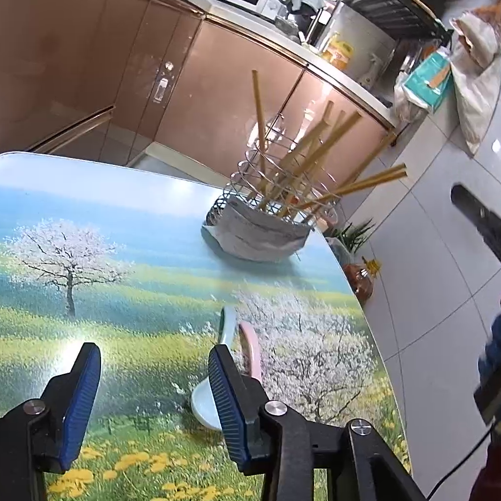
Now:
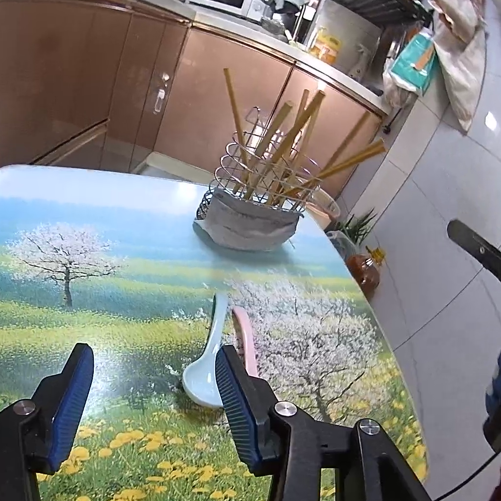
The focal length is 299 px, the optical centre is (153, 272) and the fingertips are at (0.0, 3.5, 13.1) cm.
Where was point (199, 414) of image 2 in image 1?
[205, 435]
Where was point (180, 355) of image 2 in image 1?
[187, 373]
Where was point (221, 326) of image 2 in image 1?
[229, 342]
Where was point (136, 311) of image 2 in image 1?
[143, 323]
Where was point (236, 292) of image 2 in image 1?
[243, 305]
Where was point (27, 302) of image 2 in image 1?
[26, 309]
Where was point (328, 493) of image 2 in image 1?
out of view
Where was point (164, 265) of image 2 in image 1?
[171, 273]
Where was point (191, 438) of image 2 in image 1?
[196, 459]
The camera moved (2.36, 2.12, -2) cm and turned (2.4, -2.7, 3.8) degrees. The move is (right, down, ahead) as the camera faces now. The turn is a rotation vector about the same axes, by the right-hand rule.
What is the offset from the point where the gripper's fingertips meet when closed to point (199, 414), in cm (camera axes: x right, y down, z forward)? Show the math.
Match in image 1: (205, 435)
Lens distortion: too large to triangulate
Estimated depth: about 24.0 cm
Right of the camera: about 4.1 cm
Down from the camera: about 12.5 cm
From the fingertips = (right, down, depth) - fingertips = (4.1, 12.5, 24.0) - (0.0, 3.5, 13.1) = (4.1, 9.0, 10.9) cm
Would the fingertips close on that exact spot? no
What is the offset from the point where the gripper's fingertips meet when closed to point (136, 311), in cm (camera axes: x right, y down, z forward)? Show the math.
Match in image 1: (143, 323)
Lens distortion: small
With the camera's turn undone = (143, 323) rotated by (-2.4, 2.7, -3.8) degrees = (161, 336)
Disparity in x = 161 - 136 = 25 px
Pixels from centre = 161 - 153 = 8 px
Depth = (focal length * move right - pixels from centre * move ahead) / disparity = (299 * 2.36 - 8 * (-2)) / 25 = (705.64 - (-16)) / 25 = 721.64 / 25 = 28.9 cm
Right of the camera = (x - centre x) * depth / focal length = (136 - 153) * 28.9 / 299 = -1.6 cm
Down from the camera = (y - centre y) * depth / focal length = (311 - 272) * 28.9 / 299 = 3.8 cm
From the fingertips = (right, down, depth) - fingertips = (-1.6, 3.8, 28.9) - (0.0, 3.5, 13.1) = (-1.6, 0.3, 15.8) cm
Would the fingertips close on that exact spot? no
